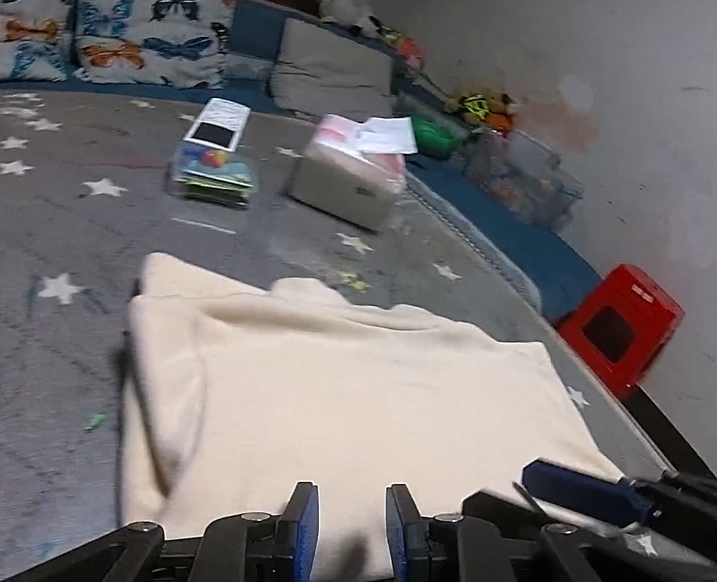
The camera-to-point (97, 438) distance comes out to 6.9 in.
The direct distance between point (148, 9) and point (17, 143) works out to 62.6 in.
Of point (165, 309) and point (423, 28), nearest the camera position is point (165, 309).
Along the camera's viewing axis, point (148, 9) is 60.8 in out.
